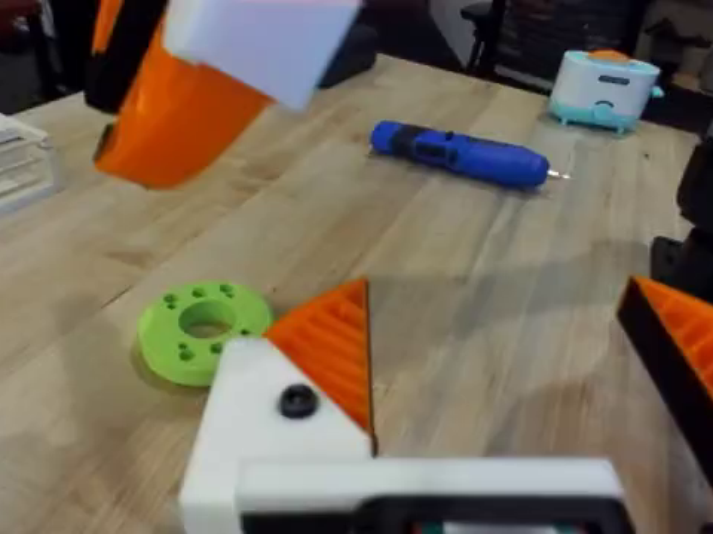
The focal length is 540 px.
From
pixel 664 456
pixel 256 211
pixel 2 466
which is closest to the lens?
pixel 2 466

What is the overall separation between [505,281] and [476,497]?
39.2 cm

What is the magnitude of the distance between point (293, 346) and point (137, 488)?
0.641 ft

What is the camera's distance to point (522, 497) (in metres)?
0.097

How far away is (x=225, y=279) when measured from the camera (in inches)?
17.08

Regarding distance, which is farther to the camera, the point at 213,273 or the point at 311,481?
the point at 213,273

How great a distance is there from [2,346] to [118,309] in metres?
0.073

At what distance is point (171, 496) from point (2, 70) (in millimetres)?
3394

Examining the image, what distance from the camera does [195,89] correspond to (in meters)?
0.155

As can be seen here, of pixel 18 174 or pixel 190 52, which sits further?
pixel 18 174

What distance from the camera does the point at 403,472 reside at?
0.332ft

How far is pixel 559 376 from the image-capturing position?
38.9cm

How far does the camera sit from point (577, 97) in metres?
0.767

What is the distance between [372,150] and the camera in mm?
655

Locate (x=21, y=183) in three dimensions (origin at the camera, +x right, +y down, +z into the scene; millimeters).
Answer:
(-298, -75, 491)

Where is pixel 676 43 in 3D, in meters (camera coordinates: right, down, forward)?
(1.026, -0.716, 1.713)

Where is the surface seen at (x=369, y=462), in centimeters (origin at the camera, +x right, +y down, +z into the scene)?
(0.3, 3.8, 10.4)

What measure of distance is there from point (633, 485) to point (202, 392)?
27.1 cm

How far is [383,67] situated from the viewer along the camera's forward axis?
914 millimetres

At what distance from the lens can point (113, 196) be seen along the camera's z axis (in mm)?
513

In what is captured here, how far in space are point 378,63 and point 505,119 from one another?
267mm

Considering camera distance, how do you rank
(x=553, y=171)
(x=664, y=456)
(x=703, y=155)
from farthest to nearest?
(x=553, y=171)
(x=703, y=155)
(x=664, y=456)

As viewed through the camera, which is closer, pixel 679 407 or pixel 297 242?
pixel 679 407
